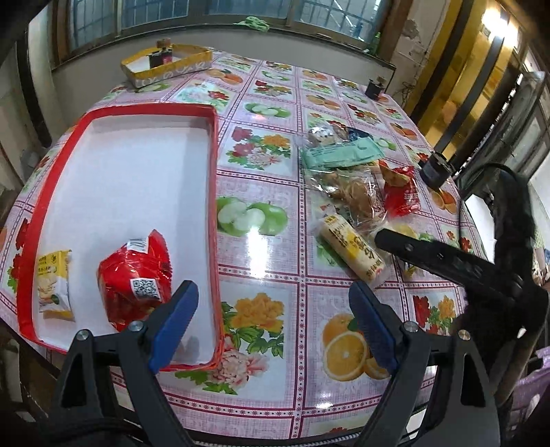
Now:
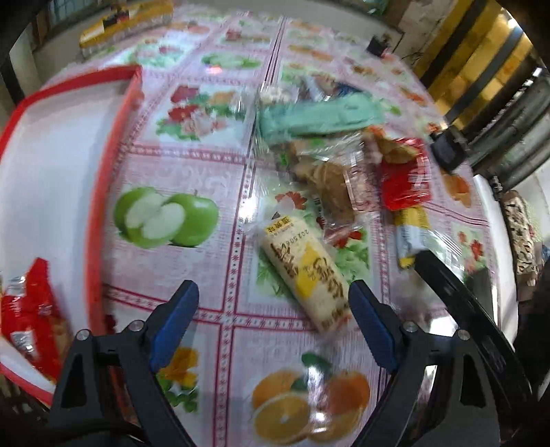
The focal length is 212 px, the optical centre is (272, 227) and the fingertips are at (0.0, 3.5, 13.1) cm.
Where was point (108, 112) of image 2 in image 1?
[189, 140]
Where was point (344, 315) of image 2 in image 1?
[377, 268]
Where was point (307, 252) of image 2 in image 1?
[349, 234]
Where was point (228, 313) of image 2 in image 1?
[302, 275]
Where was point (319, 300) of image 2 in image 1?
[362, 259]
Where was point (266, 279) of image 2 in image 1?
[323, 255]
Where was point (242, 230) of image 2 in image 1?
[303, 226]
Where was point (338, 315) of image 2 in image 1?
[374, 268]
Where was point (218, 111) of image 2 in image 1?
[270, 149]
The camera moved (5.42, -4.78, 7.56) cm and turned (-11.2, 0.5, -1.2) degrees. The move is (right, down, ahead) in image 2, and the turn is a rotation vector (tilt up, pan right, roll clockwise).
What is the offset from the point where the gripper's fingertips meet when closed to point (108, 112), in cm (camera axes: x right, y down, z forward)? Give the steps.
In image 1: (189, 140)
Lens distortion: too large to triangulate
Depth: about 13.8 cm
Right of the camera: about -16.2 cm
Down from the camera: about -11.3 cm
From the fingertips = (right, down, depth) - fingertips = (-16.2, -11.3, 13.8) - (0.0, 3.5, 13.1) = (-16.2, -14.8, 0.7) cm
Between the fingers? no
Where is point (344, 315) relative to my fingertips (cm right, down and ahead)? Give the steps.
In image 1: (377, 268)
Lens distortion: significant, but it mostly cancels in the depth
Corrected for the turn = (377, 268) rotated by (11.2, -0.5, 1.2) degrees = (372, 228)
Disparity in y = 228 - 315 = -87 px
Pixels from centre = 228 - 227 = 1 px
Depth = (focal length * move down - pixels from centre * move ahead) / disparity = (212 * (-4.78) - 1 * 7.56) / (-87) = (-1013.36 - 7.56) / (-87) = -1020.92 / (-87) = 11.7 cm
Right of the camera: about 4.4 cm
Down from the camera: about 5.4 cm
From the fingertips = (right, down, depth) - fingertips = (4.4, 5.4, 11.7) - (0.0, 3.5, 13.1) = (4.4, 1.9, -1.4) cm
Between the fingers? maybe
